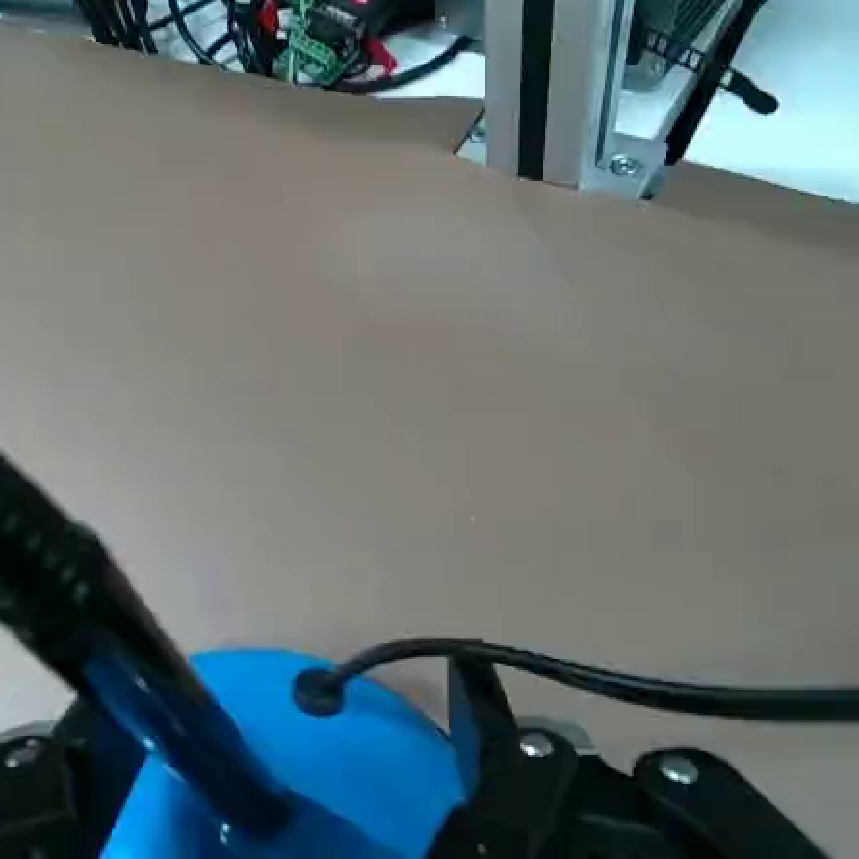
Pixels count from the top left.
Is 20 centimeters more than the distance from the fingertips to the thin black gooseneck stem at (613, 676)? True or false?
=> True.
